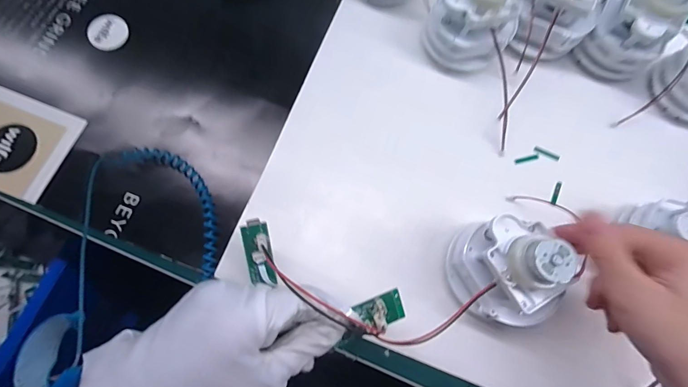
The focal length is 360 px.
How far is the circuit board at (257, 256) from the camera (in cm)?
23.7
